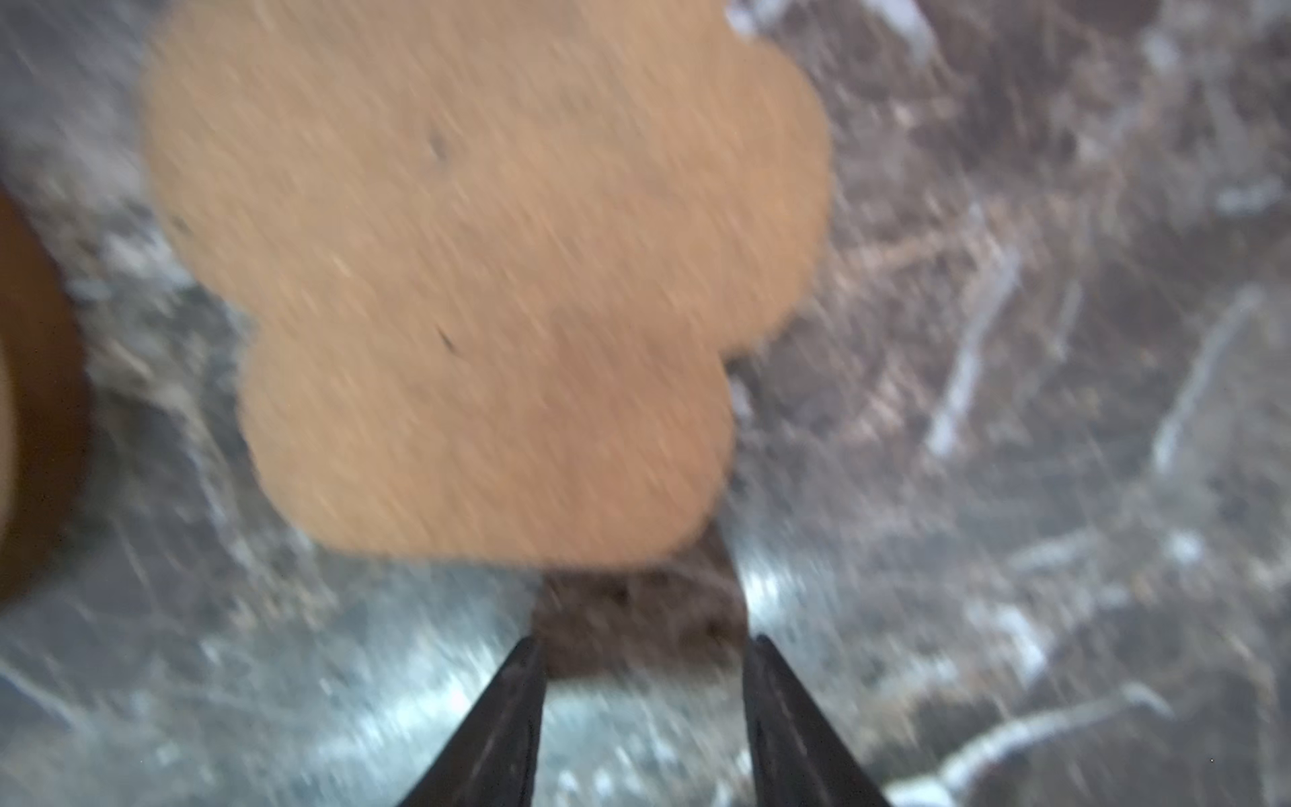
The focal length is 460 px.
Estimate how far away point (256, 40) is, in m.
0.075
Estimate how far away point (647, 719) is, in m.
0.102
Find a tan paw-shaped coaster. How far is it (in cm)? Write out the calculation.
Position in the image: (504, 203)
Endpoints: (206, 283), (809, 283)
Apparent size = 809 - 206 = 603 px
Actual size ~ 10.9 cm
Distance = focal length * actual size / apparent size = 460 * 10.9 / 603 = 8.3 cm
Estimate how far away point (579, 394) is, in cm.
8.6
